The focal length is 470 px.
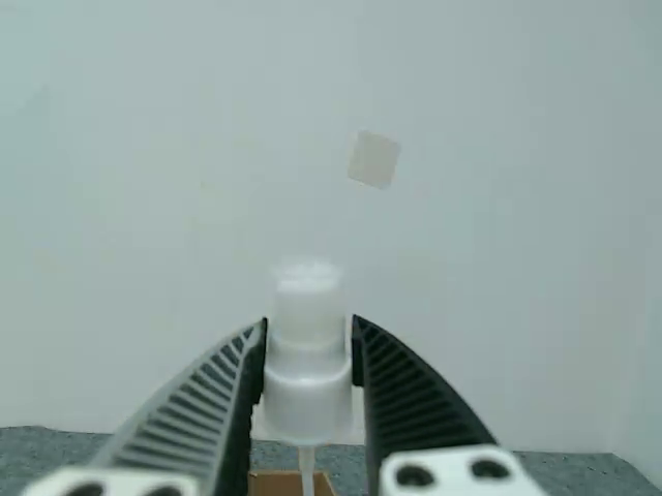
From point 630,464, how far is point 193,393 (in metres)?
0.93

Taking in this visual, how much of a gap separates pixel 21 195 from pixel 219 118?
0.21 m

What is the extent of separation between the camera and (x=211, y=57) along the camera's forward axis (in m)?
0.50

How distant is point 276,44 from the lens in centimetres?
51.9

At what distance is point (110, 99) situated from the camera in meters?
0.48

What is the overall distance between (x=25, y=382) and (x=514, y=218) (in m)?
0.64

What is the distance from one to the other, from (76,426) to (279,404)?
0.49 metres

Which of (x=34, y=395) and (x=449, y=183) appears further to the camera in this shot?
(x=449, y=183)

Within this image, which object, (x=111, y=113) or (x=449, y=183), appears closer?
(x=111, y=113)

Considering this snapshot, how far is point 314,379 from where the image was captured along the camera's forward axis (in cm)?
12.3

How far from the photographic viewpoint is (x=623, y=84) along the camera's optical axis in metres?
0.68

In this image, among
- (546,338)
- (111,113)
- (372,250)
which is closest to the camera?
(111,113)

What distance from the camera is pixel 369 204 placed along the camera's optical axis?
0.59 m

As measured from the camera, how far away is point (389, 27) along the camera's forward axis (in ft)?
1.82

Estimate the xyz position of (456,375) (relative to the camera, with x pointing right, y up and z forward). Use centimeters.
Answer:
(18.4, -18.4, 68.7)

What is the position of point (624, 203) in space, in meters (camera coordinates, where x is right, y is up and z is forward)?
(0.454, 0.073, 0.726)

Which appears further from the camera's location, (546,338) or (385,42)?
(546,338)

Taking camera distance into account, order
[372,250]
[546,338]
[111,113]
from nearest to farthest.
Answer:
[111,113] → [372,250] → [546,338]

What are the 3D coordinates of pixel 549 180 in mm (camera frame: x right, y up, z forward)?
(313, 100, 670)

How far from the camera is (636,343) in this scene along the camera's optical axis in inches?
30.97

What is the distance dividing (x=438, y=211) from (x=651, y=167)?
38.1cm

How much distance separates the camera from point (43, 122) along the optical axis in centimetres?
46.0
